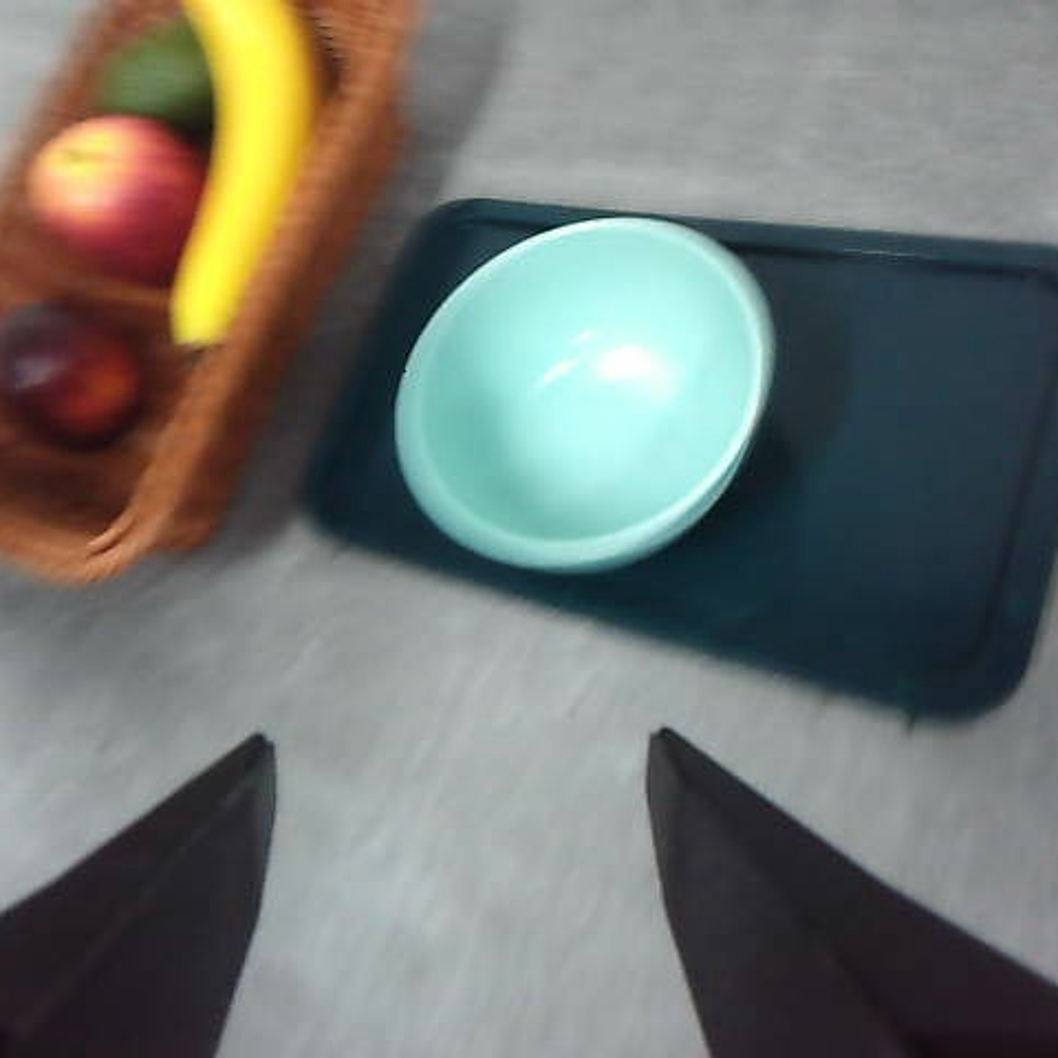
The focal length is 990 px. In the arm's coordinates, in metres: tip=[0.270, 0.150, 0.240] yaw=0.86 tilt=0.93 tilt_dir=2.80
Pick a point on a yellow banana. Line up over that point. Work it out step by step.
Yellow banana: at (245, 153)
Where the gripper would land: (764, 924)
Gap right in the image ~ -0.161 m
Gap up in the image ~ 0.302 m
Image right, in the arm's axes = (cos(yaw), sin(yaw)) = (cos(0.86), sin(0.86)) = (0.652, 0.758)
Image up, in the arm's axes = (-sin(yaw), cos(yaw)) = (-0.758, 0.652)
Move = gap right * image right + gap up * image up = -0.161 * (0.652, 0.758) + 0.302 * (-0.758, 0.652) = (-0.334, 0.075) m
Goal = tip + move = (0.270, 0.150) + (-0.334, 0.075) = (-0.064, 0.225) m
Distance to move = sqrt((-0.334)**2 + 0.075**2) = 0.342 m
Lined up to begin with (within 0.02 m)? 0.342 >= 0.02, so no
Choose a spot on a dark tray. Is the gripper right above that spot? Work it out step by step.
Dark tray: at (924, 441)
Where the gripper would land: (764, 924)
Gap right in the image ~ 0.070 m
Gap up in the image ~ 0.144 m
Image right, in the arm's axes = (cos(yaw), sin(yaw)) = (cos(0.86), sin(0.86)) = (0.652, 0.758)
Image up, in the arm's axes = (-sin(yaw), cos(yaw)) = (-0.758, 0.652)
Move = gap right * image right + gap up * image up = 0.070 * (0.652, 0.758) + 0.144 * (-0.758, 0.652) = (-0.064, 0.147) m
Goal = tip + move = (0.270, 0.150) + (-0.064, 0.147) = (0.206, 0.297) m
Distance to move = sqrt((-0.064)**2 + 0.147**2) = 0.160 m
Lined up (within 0.02 m)? 0.160 >= 0.02, so no
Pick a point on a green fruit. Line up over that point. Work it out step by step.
Green fruit: at (159, 73)
Where the gripper would land: (764, 924)
Gap right in the image ~ -0.208 m
Gap up in the image ~ 0.361 m
Image right, in the arm's axes = (cos(yaw), sin(yaw)) = (cos(0.86), sin(0.86)) = (0.652, 0.758)
Image up, in the arm's axes = (-sin(yaw), cos(yaw)) = (-0.758, 0.652)
Move = gap right * image right + gap up * image up = -0.208 * (0.652, 0.758) + 0.361 * (-0.758, 0.652) = (-0.409, 0.078) m
Goal = tip + move = (0.270, 0.150) + (-0.409, 0.078) = (-0.139, 0.228) m
Distance to move = sqrt((-0.409)**2 + 0.078**2) = 0.416 m
Lined up to begin with (within 0.02 m)? 0.416 >= 0.02, so no
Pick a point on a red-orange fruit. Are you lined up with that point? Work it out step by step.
Red-orange fruit: at (117, 192)
Where the gripper would land: (764, 924)
Gap right in the image ~ -0.220 m
Gap up in the image ~ 0.294 m
Image right, in the arm's axes = (cos(yaw), sin(yaw)) = (cos(0.86), sin(0.86)) = (0.652, 0.758)
Image up, in the arm's axes = (-sin(yaw), cos(yaw)) = (-0.758, 0.652)
Move = gap right * image right + gap up * image up = -0.220 * (0.652, 0.758) + 0.294 * (-0.758, 0.652) = (-0.366, 0.025) m
Goal = tip + move = (0.270, 0.150) + (-0.366, 0.025) = (-0.096, 0.175) m
Distance to move = sqrt((-0.366)**2 + 0.025**2) = 0.367 m
Lined up (within 0.02 m)? 0.367 >= 0.02, so no
